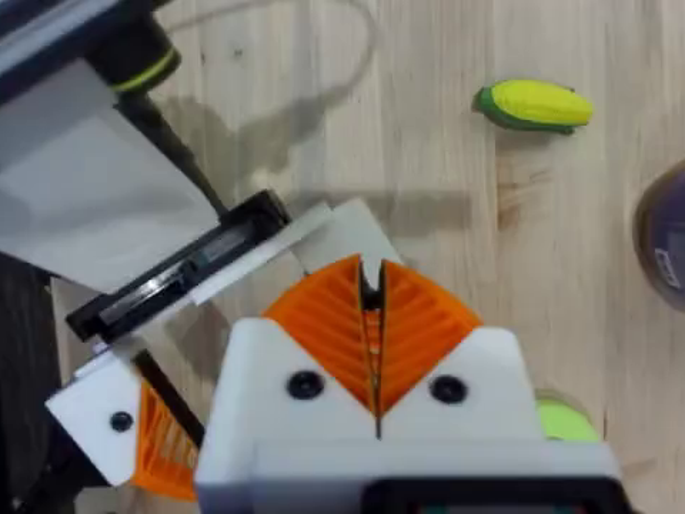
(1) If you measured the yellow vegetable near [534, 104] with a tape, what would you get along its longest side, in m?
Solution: 0.090 metres
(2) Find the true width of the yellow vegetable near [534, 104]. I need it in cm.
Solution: 3.7 centimetres
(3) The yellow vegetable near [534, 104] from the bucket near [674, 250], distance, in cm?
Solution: 14.7 centimetres
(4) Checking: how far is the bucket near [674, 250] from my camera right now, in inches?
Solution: 14.8 inches
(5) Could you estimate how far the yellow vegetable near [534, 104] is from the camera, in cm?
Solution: 39.2 centimetres
